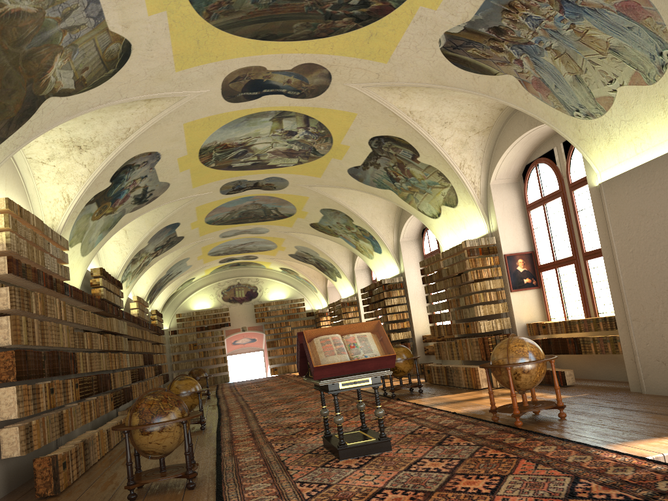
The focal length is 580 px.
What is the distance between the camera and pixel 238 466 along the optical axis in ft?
29.7

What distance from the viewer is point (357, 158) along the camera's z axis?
1721 centimetres

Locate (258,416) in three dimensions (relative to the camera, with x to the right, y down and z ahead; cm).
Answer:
(-204, 416, 1556)

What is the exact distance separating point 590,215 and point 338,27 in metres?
6.93

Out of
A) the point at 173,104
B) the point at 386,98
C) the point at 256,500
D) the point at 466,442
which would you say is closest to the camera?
the point at 256,500

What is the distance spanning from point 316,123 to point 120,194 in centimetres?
549

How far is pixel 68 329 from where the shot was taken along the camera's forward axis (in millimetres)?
12352

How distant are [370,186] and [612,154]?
9375mm

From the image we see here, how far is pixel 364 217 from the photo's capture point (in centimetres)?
2236

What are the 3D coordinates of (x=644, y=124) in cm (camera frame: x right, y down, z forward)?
(517, -230, 965)

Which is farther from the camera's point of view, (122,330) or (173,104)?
(122,330)

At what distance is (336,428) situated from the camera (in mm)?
11533

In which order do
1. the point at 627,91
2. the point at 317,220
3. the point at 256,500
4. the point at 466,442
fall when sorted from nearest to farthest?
the point at 256,500 → the point at 466,442 → the point at 627,91 → the point at 317,220

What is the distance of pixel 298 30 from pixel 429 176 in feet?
22.3

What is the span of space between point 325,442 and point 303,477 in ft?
5.69

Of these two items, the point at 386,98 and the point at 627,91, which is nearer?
the point at 627,91

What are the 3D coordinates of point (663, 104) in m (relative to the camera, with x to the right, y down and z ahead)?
(5.21, -2.50, 9.15)

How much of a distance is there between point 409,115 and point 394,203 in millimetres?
5564

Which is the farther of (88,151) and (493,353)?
(88,151)

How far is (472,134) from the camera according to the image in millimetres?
14657

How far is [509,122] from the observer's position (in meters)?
14.1

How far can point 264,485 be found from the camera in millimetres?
7539

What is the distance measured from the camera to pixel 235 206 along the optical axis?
74.9ft
